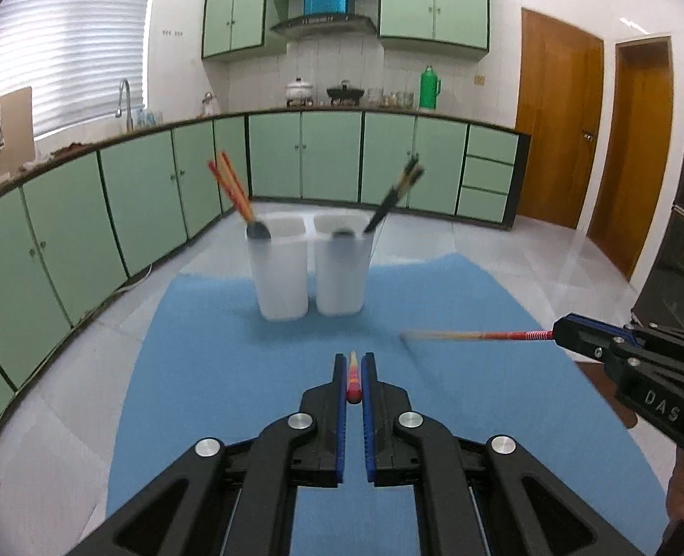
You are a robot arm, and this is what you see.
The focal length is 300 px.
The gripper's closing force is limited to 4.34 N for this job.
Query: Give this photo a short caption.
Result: Robot grippers at work in a kitchen
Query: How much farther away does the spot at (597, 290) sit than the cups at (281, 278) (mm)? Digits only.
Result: 1024
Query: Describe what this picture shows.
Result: A black gripper holds a thin stick over a blue surface with two white cups of brushes or sticks, while another gripper holds a similar stick at the right and a kitchen with green cabinets fills the background.
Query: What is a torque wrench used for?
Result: It is used to tighten a nut or bolt to a set torque.
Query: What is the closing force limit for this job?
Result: The closing force is limited to 4.34 N.
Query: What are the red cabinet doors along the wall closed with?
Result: The cabinet doors are pale green rather than red, and I can't make out how they are closed.
